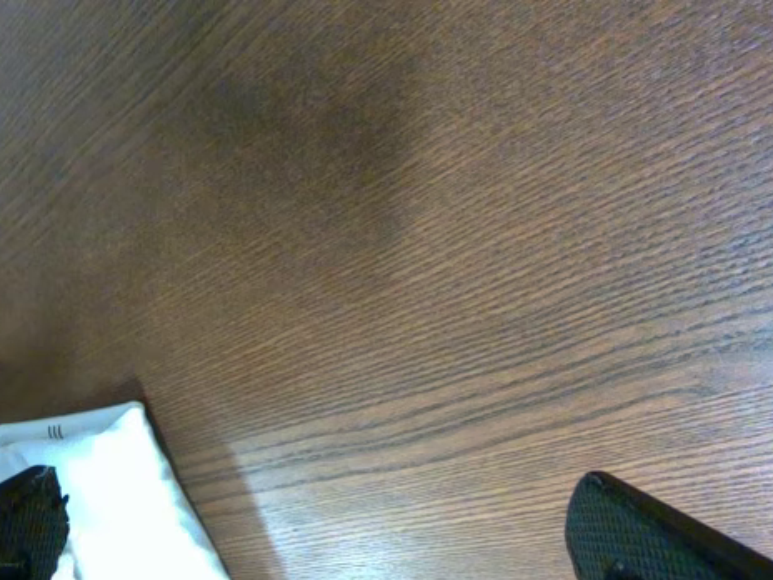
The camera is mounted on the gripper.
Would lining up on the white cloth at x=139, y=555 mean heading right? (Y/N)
N
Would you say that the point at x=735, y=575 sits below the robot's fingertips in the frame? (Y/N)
Y.
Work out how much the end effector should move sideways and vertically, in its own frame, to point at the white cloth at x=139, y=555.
Move 3.7in to the left and 6.6in down.
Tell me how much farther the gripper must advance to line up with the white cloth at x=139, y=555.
About 5.0in, forward only.
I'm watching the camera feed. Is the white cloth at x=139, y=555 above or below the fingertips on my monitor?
The white cloth at x=139, y=555 appears below the fingertips in the picture.
